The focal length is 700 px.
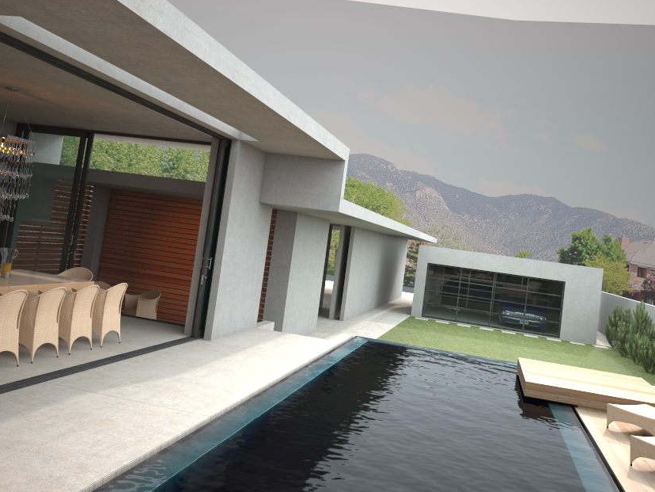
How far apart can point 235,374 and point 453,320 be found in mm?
19448

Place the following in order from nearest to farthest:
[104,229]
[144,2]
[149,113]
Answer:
[144,2], [149,113], [104,229]

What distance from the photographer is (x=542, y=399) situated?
33.8 ft

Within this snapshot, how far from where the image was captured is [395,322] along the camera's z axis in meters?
24.3

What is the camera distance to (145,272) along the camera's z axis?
54.1 ft

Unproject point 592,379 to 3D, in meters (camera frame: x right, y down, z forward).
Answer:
(4.10, 2.05, 11.15)

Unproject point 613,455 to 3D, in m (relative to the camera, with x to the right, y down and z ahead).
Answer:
(3.00, 2.19, 7.66)

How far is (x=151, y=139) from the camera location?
1253cm

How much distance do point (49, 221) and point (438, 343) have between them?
37.4ft

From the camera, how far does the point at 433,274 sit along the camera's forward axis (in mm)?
27750

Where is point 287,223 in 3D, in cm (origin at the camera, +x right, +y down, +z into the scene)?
(-88, -51, 1542)

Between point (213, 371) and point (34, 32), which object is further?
point (213, 371)

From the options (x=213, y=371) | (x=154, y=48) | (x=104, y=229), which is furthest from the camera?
(x=104, y=229)

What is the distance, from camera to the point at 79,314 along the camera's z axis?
8885 millimetres

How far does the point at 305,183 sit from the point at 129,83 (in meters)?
5.19

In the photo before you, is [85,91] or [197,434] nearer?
[197,434]

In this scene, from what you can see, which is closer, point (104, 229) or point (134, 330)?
point (134, 330)

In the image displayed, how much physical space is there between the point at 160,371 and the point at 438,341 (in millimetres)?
13171

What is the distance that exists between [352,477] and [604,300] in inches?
1116

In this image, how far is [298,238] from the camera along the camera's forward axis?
15727 mm

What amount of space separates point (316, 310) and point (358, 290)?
20.1 ft

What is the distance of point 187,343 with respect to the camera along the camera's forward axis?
35.5 feet

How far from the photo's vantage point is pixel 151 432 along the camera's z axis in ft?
20.3
